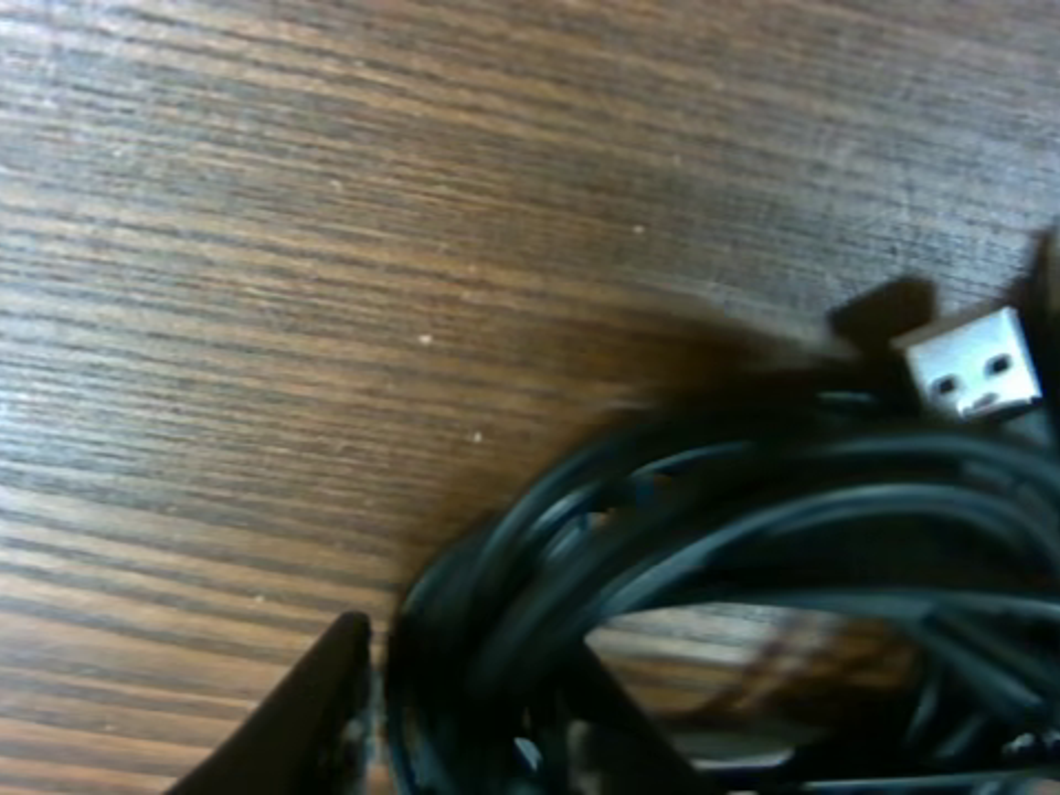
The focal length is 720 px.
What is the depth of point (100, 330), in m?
0.09
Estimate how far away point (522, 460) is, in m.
0.10
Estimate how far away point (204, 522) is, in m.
0.10
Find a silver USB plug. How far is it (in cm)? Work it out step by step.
Pixel: (968, 356)
Edge pixels: (914, 384), (1028, 349)
Size in pixels = √((1028 − 914)² + (384 − 349)²) = 119 px
Physical size ≈ 1.4 cm
Distance = focal length × physical size ÷ size in pixels = 720 × 1.4 ÷ 119 = 8.5 cm
